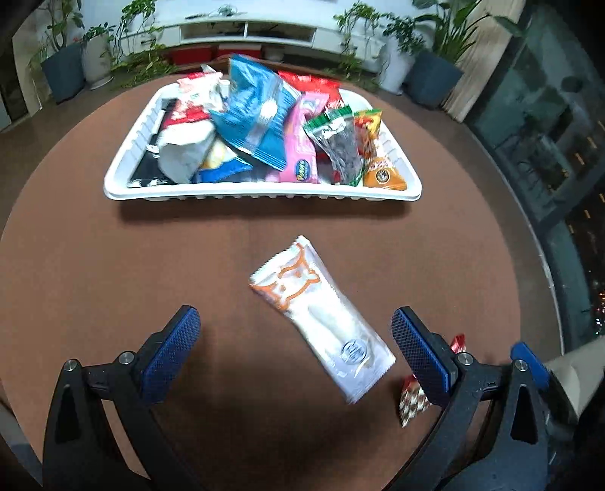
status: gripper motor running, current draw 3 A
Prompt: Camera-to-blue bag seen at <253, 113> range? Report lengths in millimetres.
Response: 141mm

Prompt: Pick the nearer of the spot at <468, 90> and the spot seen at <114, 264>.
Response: the spot seen at <114, 264>

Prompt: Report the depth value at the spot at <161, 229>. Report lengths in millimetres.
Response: 141mm

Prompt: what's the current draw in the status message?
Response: the current draw is 3 A.

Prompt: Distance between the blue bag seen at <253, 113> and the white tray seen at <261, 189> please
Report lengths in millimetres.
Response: 55mm

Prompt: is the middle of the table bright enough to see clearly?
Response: yes, the middle of the table is lit well enough to see clearly.

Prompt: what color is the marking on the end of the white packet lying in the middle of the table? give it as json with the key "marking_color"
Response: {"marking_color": "orange"}

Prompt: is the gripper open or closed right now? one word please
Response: open

